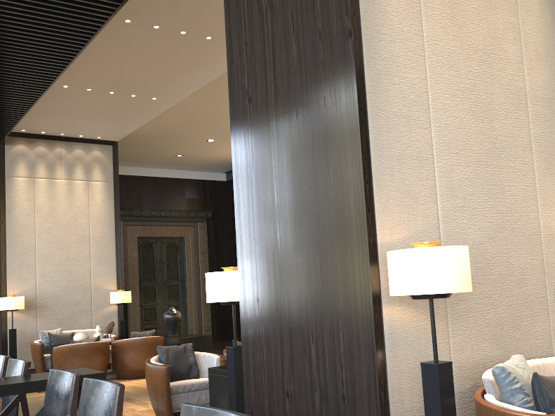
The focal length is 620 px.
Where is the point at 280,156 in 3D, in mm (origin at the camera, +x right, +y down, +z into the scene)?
(17, -310, 3735)

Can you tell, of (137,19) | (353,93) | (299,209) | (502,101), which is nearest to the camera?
(353,93)

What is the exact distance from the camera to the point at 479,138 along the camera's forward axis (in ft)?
12.3

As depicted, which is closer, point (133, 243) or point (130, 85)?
point (130, 85)

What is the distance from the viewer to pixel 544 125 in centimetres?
418

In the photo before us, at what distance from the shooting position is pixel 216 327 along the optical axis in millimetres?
15907

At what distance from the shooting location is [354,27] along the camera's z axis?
326 cm

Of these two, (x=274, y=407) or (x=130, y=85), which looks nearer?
(x=274, y=407)

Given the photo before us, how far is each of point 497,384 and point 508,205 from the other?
1.22 metres

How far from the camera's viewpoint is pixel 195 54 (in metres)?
7.87

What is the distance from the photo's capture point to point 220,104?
35.0 ft

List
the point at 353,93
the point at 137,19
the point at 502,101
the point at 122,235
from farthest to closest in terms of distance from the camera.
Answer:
the point at 122,235
the point at 137,19
the point at 502,101
the point at 353,93

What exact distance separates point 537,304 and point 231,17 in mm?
2731

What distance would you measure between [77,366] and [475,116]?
675 centimetres

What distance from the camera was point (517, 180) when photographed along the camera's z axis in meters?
3.92

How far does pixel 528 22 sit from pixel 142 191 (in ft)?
39.9

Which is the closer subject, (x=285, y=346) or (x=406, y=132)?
(x=406, y=132)

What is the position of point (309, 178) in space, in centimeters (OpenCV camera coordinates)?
(18, -16, 350)

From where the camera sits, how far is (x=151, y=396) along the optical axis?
5.67 meters

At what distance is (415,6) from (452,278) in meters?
1.69

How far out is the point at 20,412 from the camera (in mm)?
6759

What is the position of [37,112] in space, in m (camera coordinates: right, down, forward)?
(-3.79, -1.51, 9.83)

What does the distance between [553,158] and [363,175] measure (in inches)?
70.0
